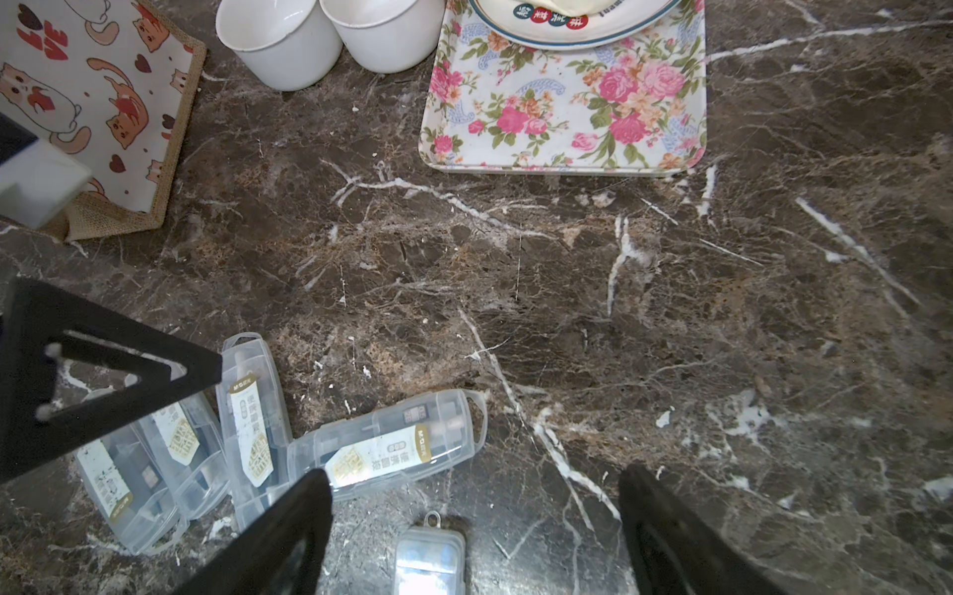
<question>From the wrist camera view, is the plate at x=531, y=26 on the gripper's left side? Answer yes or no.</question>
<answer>No</answer>
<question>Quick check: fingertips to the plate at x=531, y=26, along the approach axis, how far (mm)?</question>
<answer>294 millimetres more.</answer>
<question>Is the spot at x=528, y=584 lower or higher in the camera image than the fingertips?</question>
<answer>The spot at x=528, y=584 is lower in the camera image.</answer>
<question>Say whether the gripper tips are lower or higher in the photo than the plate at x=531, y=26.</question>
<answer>The gripper tips are lower in the photo.</answer>
